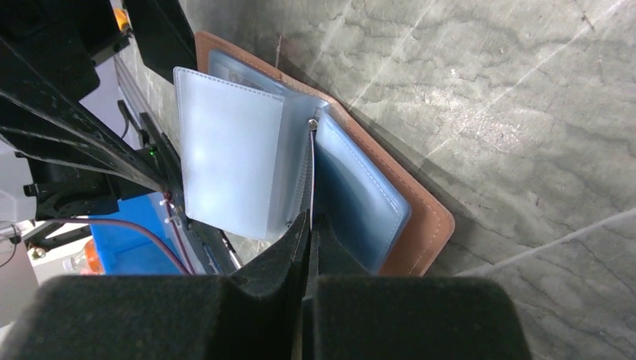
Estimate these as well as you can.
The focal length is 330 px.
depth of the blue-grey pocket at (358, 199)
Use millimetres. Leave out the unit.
131

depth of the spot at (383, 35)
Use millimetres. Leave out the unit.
114

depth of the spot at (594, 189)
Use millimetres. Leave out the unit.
76

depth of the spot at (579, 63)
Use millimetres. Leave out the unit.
72

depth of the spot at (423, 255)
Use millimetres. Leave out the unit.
118

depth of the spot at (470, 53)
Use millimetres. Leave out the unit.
91

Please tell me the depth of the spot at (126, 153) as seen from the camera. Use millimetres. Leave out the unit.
173

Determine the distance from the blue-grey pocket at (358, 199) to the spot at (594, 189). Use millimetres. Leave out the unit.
74

